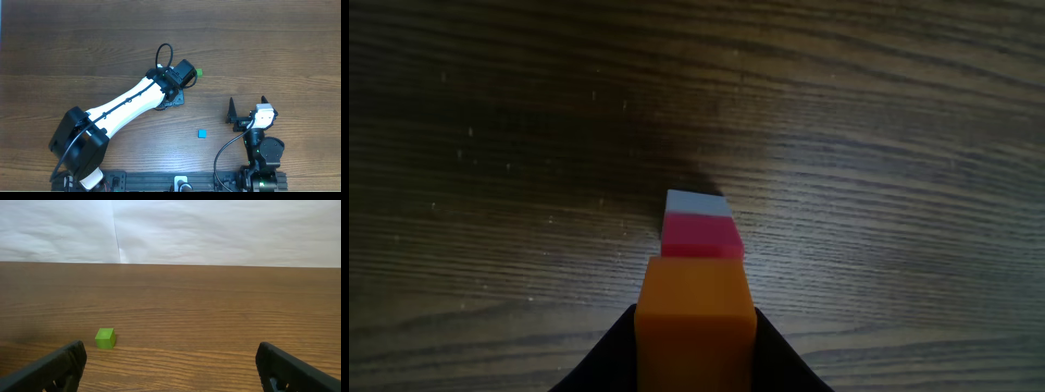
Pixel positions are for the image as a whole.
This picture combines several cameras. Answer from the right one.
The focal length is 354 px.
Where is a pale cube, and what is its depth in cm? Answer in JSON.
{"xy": [697, 204], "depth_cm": 14.1}
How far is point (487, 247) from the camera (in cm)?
15.9
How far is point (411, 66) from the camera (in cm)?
13.8
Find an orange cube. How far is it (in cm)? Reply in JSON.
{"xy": [694, 318], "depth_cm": 7.3}
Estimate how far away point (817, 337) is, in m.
0.179
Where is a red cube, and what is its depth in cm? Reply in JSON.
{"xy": [703, 233], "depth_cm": 11.1}
